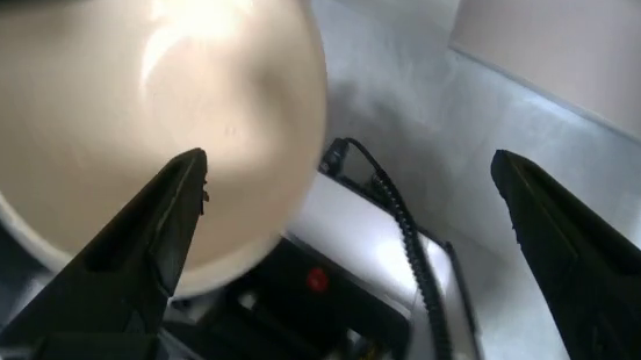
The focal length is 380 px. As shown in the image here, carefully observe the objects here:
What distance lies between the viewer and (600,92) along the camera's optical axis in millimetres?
506

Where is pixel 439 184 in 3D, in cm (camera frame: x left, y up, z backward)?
(-20.9, -0.7, -67.3)

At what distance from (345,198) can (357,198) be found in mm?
15

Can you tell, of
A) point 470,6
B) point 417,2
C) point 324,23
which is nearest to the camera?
point 417,2

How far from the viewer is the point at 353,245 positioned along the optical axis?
1.553ft

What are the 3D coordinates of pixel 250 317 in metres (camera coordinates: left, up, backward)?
(0.100, -0.195, -0.547)

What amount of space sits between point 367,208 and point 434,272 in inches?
4.20

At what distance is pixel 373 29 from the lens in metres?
0.688

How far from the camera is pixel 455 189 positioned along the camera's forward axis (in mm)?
667

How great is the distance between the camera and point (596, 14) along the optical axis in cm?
50.3

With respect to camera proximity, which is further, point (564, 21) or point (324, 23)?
point (324, 23)

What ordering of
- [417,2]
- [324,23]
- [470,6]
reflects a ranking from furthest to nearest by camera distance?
[324,23]
[470,6]
[417,2]

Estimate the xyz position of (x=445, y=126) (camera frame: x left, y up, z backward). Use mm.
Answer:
(-218, 95, -666)

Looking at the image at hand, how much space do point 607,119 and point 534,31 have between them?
15.3 cm

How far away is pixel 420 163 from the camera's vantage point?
680 millimetres

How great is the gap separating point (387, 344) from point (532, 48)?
44.4cm

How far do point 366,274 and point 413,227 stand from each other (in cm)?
8.7

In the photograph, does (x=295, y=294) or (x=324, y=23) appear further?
(x=324, y=23)

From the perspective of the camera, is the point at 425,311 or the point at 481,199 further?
the point at 481,199

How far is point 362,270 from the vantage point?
47.5 centimetres

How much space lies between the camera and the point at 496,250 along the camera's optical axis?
653 mm

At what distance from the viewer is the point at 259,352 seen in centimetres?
51.6

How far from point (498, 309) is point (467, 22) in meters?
0.471
